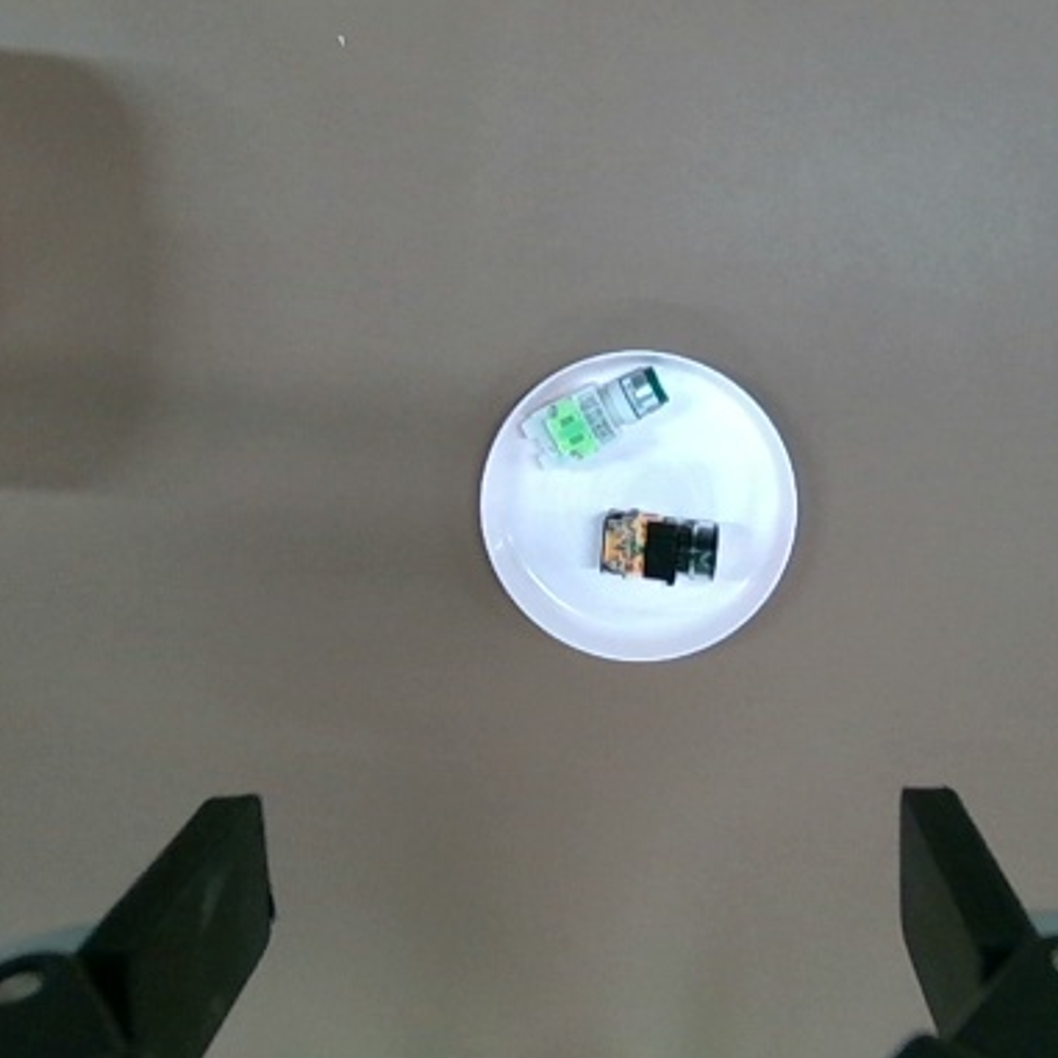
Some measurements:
Input: Can I get the width of the plate seen at (728, 573)? Report lengths in inches. Answer in JSON.
Output: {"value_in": 7.4}
Input: Could you estimate how far the orange switch seen at (653, 548) is from the camera? Report lengths in inches. Answer in JSON.
Output: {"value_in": 24.3}
